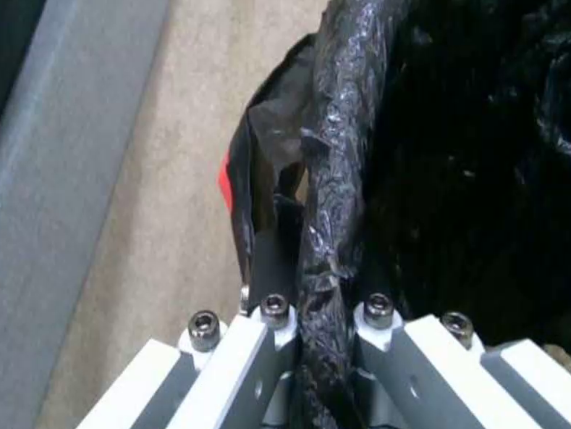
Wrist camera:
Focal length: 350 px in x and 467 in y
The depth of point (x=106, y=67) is 19 in.
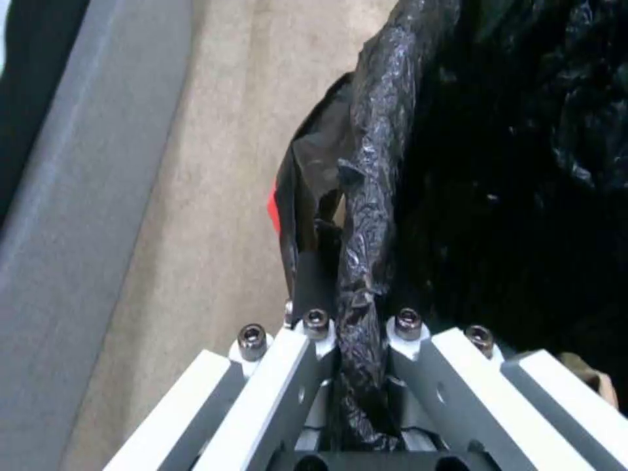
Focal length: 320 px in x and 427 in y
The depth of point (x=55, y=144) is 14 in.
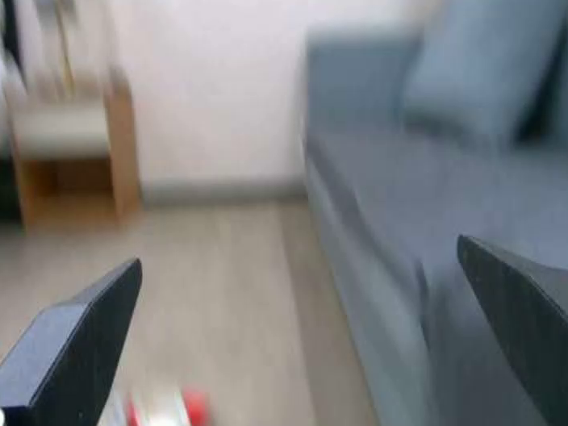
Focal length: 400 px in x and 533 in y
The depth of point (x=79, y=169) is 73 in.
